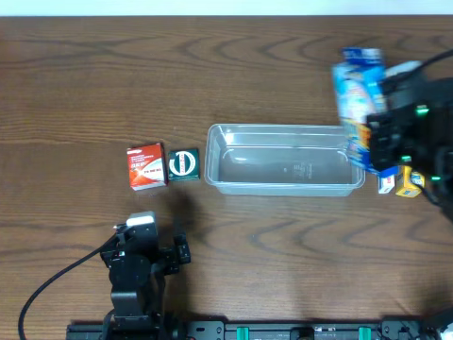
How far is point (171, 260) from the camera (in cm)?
72.8
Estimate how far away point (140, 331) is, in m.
0.628
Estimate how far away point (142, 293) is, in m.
0.601
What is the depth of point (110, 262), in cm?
73.4
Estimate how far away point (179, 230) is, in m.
0.751
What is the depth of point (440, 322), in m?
0.696
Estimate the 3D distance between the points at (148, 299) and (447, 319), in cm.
46.9
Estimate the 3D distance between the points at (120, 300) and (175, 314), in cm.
17.0
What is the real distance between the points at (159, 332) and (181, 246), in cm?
16.4
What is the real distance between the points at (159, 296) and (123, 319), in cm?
7.0
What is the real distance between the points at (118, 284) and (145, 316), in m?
0.062
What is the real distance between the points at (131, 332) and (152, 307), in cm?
4.5
